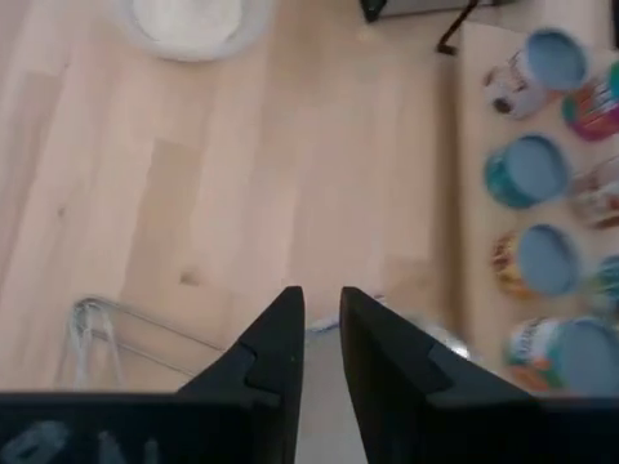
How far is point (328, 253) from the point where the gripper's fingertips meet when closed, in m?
0.29

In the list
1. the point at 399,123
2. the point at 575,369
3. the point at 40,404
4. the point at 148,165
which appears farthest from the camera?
the point at 399,123

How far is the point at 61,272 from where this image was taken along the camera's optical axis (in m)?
0.33

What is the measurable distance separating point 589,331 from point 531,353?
1.76 inches

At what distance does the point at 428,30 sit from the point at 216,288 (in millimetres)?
381

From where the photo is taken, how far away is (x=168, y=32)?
394 mm

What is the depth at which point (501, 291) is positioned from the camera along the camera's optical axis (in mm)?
392

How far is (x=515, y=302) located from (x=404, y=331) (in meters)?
0.36

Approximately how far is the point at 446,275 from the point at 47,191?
38.3cm

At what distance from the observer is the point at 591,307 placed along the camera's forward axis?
1.315ft

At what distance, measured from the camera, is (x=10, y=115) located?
0.35 meters

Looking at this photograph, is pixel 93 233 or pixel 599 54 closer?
pixel 93 233

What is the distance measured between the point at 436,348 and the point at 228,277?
1.036 ft

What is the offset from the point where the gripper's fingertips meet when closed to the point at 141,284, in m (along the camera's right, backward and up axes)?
(-0.147, -0.240, -0.026)

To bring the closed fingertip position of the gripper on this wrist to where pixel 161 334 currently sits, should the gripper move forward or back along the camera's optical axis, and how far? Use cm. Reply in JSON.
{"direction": "forward", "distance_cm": 23.5}

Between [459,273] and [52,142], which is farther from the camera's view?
[459,273]

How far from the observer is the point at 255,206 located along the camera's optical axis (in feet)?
1.29

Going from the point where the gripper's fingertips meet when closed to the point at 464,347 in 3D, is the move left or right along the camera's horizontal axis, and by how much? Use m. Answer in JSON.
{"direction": "right", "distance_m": 0.133}

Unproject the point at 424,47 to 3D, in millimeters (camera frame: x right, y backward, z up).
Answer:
(131, -487, 212)

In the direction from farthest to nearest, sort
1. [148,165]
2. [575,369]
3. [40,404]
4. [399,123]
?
[399,123], [148,165], [575,369], [40,404]

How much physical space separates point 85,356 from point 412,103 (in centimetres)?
40.5

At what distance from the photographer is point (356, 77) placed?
0.45 metres

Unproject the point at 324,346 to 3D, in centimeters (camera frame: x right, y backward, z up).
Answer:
(1.2, -35.1, -9.5)

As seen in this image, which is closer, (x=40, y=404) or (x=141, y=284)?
(x=40, y=404)

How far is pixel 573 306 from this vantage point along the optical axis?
1.339ft

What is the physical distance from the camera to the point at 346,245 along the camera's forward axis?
0.41 metres

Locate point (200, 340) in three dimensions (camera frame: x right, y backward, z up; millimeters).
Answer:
(-94, -353, -93)
